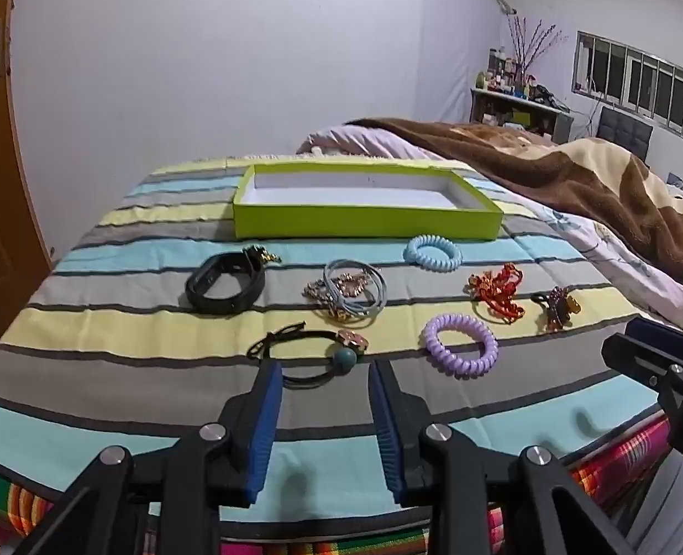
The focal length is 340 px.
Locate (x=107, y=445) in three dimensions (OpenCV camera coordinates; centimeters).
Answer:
(-11.8, 8.6, 12.8)

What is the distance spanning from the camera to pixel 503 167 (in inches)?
29.60

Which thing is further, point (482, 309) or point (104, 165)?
point (104, 165)

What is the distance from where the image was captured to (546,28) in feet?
5.747

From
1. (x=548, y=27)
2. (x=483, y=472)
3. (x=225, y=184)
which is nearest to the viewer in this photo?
(x=483, y=472)

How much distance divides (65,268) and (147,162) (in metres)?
1.123

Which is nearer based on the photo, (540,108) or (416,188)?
(416,188)

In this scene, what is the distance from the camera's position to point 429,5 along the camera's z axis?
1.543 meters

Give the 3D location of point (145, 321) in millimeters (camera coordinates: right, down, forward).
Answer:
(-138, 31, 210)

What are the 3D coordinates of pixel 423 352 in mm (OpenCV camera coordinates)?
(52, 47, 208)

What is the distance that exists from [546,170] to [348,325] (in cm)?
77.7

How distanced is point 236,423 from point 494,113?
2.816m

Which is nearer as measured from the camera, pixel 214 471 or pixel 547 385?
pixel 214 471

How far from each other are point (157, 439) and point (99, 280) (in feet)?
0.589

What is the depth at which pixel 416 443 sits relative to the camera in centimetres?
7.5

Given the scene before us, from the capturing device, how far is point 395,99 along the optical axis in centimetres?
177.5

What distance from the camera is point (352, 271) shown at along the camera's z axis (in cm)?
28.2

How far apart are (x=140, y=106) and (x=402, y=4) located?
1.495 metres

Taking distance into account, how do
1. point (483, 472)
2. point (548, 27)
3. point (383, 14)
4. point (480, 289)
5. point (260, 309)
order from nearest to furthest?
point (483, 472) < point (260, 309) < point (480, 289) < point (383, 14) < point (548, 27)

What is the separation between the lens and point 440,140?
2.603ft

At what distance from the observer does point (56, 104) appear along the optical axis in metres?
0.783

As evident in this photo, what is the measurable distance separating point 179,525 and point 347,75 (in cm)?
181.2

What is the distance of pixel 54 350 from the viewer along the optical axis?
6.74 inches
